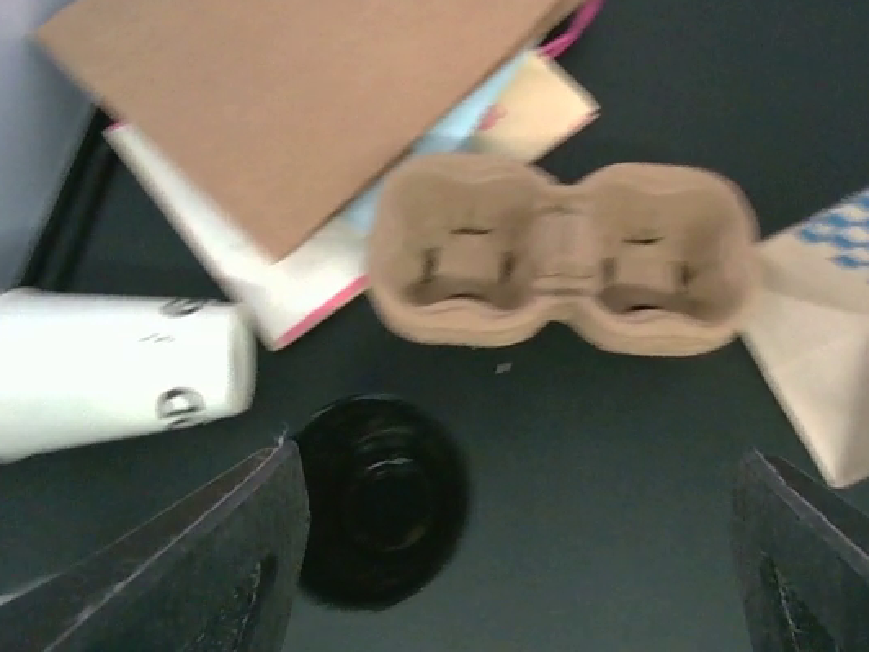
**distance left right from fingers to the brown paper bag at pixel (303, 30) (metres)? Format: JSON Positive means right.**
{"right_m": -0.153}

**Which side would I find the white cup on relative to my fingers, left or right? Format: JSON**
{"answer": "left"}

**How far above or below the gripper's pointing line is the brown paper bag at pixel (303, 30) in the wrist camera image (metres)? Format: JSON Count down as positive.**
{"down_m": -0.027}

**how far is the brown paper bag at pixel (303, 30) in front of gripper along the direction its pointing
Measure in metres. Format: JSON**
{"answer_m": 0.391}

